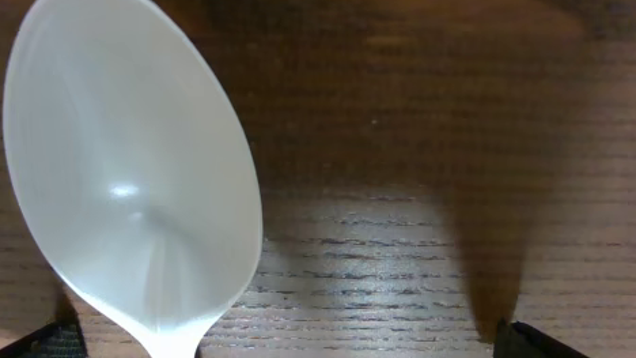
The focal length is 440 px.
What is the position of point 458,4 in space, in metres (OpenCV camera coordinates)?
(0.022, -0.027, 0.070)

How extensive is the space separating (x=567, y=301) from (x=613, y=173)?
31 mm

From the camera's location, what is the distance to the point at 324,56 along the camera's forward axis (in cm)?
7.1

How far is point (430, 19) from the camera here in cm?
7.1

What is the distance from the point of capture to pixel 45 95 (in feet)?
0.197

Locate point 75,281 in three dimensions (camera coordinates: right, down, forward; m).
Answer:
(-0.043, 0.018, 0.074)

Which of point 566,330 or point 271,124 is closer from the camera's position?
point 271,124

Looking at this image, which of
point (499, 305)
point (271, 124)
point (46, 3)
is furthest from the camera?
point (499, 305)

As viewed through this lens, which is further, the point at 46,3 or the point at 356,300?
the point at 356,300

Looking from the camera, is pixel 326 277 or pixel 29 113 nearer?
pixel 29 113

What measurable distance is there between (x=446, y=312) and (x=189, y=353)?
5.6cm

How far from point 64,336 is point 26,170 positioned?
0.040 meters

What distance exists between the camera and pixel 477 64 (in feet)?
0.245

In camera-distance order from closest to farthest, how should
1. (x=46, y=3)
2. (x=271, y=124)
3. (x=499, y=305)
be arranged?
(x=46, y=3) < (x=271, y=124) < (x=499, y=305)

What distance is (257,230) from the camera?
0.078 meters

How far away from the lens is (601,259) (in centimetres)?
9.5

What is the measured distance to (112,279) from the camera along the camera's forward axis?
78 mm

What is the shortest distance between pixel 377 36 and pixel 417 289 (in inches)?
2.06

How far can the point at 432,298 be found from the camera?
9.5 centimetres

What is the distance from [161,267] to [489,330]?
7.3 cm

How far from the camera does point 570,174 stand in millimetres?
86

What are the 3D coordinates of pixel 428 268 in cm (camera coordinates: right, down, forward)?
(2.2, 1.8, 9.2)

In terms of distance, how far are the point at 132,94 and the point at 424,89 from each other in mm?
46
